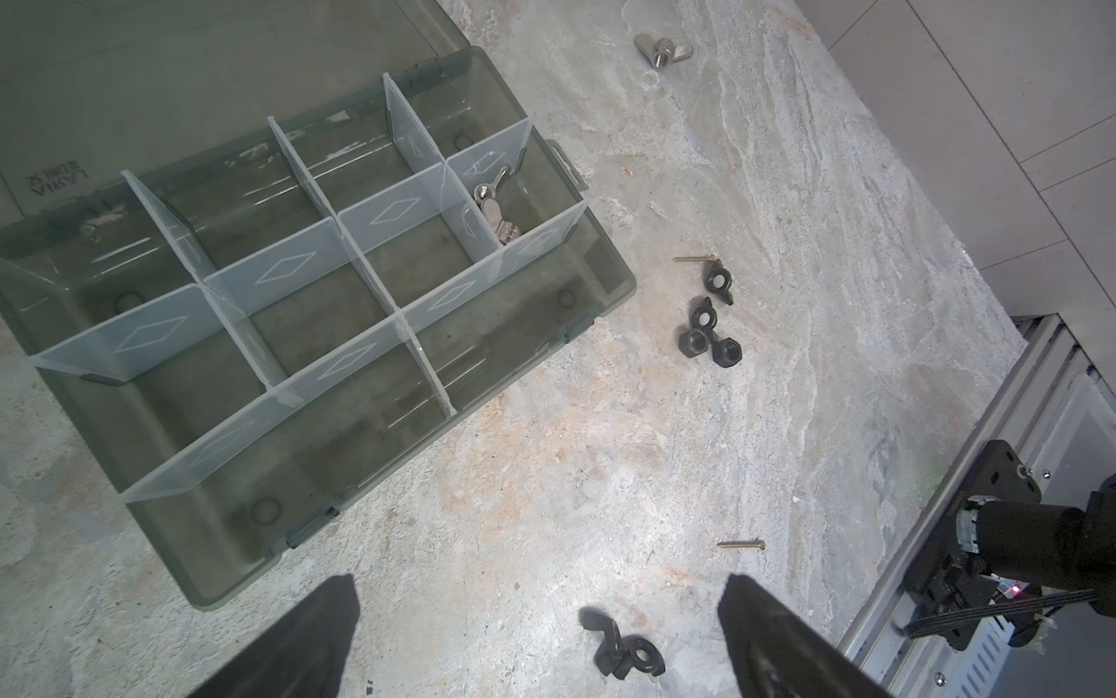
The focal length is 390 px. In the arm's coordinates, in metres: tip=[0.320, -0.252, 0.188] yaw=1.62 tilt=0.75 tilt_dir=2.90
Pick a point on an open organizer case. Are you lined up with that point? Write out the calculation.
Open organizer case: at (609, 284)
Going straight down, the gripper lands at: (465, 520)
Gap right in the image: about 0.100 m
Gap up in the image: about 0.159 m
Image right, in the arm's axes = (cos(yaw), sin(yaw)) = (cos(1.62), sin(1.62)) = (-0.049, 0.999)
Image up, in the arm's axes = (-sin(yaw), cos(yaw)) = (-0.999, -0.049)
Move = gap right * image right + gap up * image up = 0.100 * (-0.049, 0.999) + 0.159 * (-0.999, -0.049) = (-0.164, 0.092) m
New position = tip + move = (0.320, -0.252) + (-0.164, 0.092) = (0.156, -0.160) m
Length of the move = sqrt((-0.164)^2 + 0.092^2) = 0.188 m
Lined up (within 0.02 m)? 0.188 >= 0.02, so no
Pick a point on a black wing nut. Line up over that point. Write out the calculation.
Black wing nut: at (625, 649)
Going straight down, the gripper lands at: (465, 520)
Gap right in the image: about 0.113 m
Gap up in the image: about -0.082 m
Image right, in the arm's axes = (cos(yaw), sin(yaw)) = (cos(1.62), sin(1.62)) = (-0.049, 0.999)
Image up, in the arm's axes = (-sin(yaw), cos(yaw)) = (-0.999, -0.049)
Move = gap right * image right + gap up * image up = 0.113 * (-0.049, 0.999) + (-0.082) * (-0.999, -0.049) = (0.076, 0.117) m
New position = tip + move = (0.320, -0.252) + (0.076, 0.117) = (0.396, -0.135) m
Length of the move = sqrt(0.076^2 + 0.117^2) = 0.140 m
Lined up before the move (within 0.02 m)? 0.140 >= 0.02, so no
